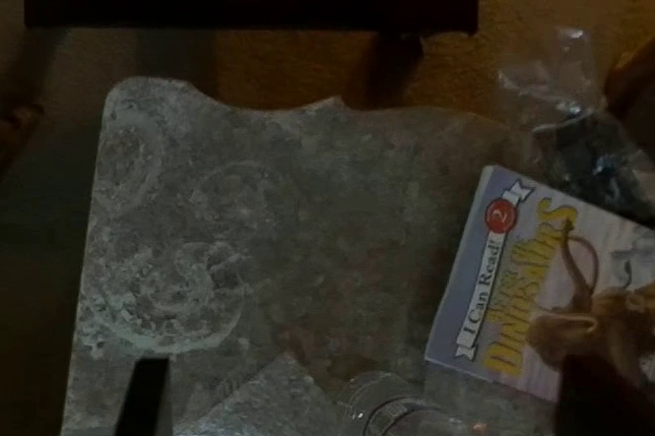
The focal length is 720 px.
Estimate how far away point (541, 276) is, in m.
0.545
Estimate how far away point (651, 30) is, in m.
1.143
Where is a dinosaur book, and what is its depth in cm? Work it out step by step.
Position in the image: (571, 284)
Edge pixels: (552, 400), (612, 215)
Size in the image = sqrt((612 - 552)^2 + (400 - 215)^2) = 194 px
Real size: about 14.9 cm
Distance = focal length * real size / size in the image = 720 * 14.9 / 194 = 55.3 cm
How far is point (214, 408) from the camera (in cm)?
56.4
